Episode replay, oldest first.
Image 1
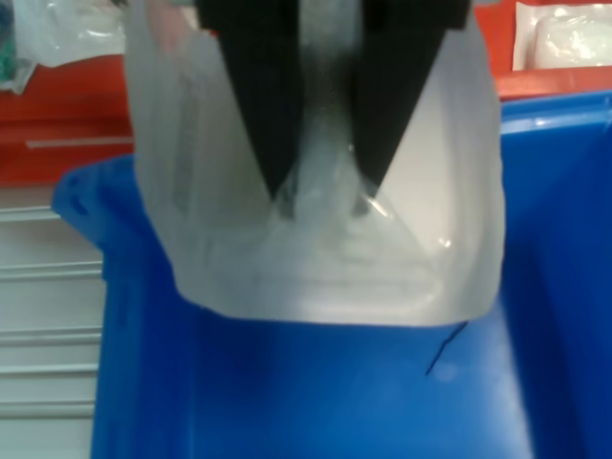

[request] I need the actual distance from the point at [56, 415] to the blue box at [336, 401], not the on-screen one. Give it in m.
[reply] Roughly 0.152 m
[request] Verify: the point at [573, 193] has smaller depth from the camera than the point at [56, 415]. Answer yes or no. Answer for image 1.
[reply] Yes
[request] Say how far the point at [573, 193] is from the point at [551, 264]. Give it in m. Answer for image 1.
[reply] Roughly 0.059 m
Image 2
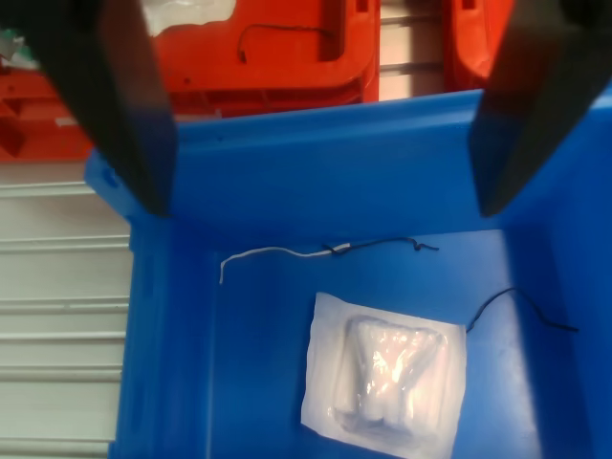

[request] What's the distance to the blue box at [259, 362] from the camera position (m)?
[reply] Roughly 0.325 m
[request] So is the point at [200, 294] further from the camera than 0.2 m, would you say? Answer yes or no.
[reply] Yes
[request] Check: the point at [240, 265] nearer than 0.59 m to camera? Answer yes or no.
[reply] Yes
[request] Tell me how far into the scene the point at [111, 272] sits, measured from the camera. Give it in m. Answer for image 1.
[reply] Roughly 0.274 m
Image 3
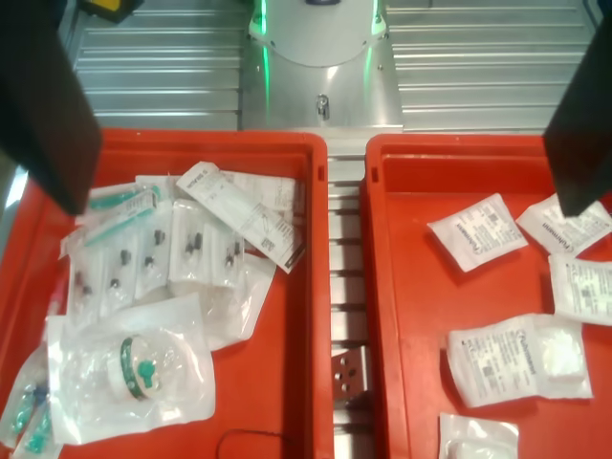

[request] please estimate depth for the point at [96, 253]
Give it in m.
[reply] Roughly 0.582 m
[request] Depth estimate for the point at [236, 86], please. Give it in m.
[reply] Roughly 0.769 m
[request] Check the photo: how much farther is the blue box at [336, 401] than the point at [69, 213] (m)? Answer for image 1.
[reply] Roughly 0.055 m
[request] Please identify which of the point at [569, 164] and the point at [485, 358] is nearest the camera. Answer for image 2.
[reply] The point at [569, 164]
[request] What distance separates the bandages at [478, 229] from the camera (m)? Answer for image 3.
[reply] Roughly 0.618 m
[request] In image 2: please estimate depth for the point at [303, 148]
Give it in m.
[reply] Roughly 0.241 m
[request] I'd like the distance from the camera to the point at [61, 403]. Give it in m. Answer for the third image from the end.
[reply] Roughly 0.320 m
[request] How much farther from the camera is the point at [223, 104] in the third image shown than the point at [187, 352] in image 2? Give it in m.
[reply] 0.451 m
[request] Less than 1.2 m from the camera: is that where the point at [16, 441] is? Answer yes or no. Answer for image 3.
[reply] Yes
